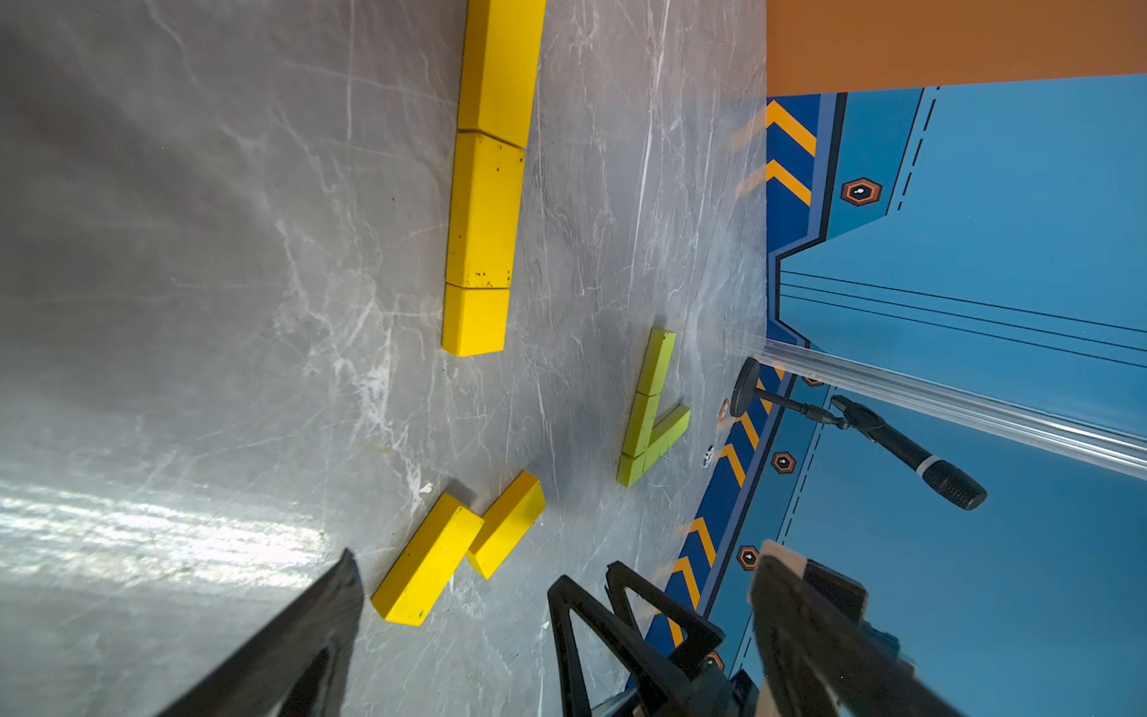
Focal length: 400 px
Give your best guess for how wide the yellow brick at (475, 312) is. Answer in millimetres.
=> 30
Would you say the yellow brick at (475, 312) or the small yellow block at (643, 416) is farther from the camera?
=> small yellow block
